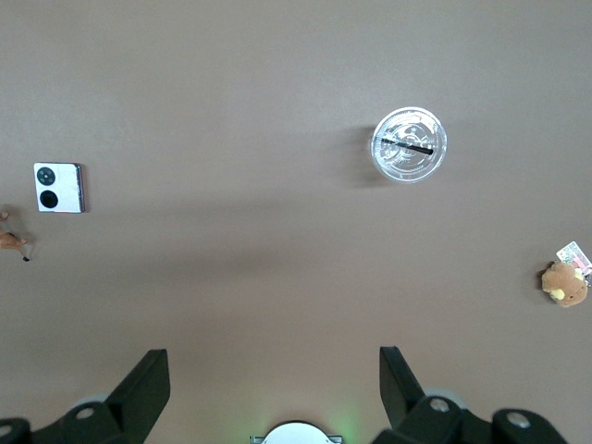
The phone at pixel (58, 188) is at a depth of 0.610 meters.
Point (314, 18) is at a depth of 0.563 meters.
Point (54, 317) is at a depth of 0.683 meters.
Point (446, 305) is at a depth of 0.662 meters.
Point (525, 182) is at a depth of 0.611 meters.
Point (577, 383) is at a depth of 0.691 meters.
